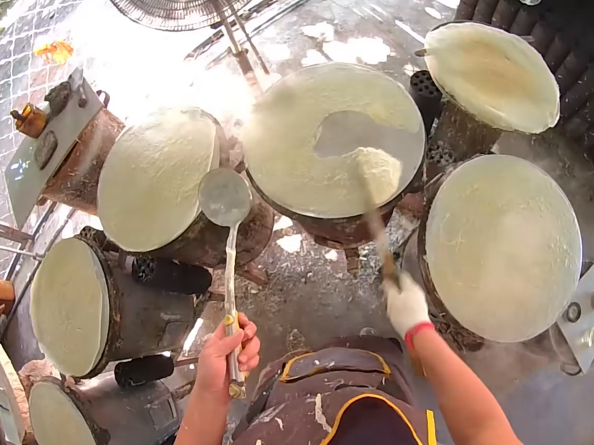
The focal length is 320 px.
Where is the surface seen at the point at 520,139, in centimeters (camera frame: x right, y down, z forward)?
(119.3, -47.8, 137.9)

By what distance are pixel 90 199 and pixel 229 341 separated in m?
0.85

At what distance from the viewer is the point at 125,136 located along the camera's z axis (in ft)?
2.63

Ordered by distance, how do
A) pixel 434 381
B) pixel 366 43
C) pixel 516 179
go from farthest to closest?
pixel 366 43
pixel 516 179
pixel 434 381

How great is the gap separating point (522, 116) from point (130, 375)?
1379 millimetres

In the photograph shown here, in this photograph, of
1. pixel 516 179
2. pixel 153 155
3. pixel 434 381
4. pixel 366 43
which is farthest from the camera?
pixel 366 43

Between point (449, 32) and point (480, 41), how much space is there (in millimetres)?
88

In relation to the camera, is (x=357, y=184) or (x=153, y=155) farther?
(x=153, y=155)

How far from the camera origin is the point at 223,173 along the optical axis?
52.0 centimetres

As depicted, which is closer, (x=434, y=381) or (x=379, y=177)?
(x=434, y=381)

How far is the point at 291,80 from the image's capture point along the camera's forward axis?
0.71 m

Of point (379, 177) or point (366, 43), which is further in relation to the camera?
point (366, 43)

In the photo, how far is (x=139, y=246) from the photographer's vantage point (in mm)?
695

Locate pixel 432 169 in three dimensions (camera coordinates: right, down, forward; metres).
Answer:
(0.425, -0.174, 0.941)

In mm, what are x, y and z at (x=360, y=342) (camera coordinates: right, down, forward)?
(151, 288, 723)

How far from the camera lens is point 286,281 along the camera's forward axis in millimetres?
1441

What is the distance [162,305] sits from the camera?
95.2cm

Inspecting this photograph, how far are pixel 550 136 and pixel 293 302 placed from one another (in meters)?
1.74

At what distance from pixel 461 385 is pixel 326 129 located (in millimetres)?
558

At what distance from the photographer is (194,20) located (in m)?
2.26

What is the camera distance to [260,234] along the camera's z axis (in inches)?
41.37

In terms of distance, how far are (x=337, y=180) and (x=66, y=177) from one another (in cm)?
80.4

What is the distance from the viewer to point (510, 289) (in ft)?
1.72
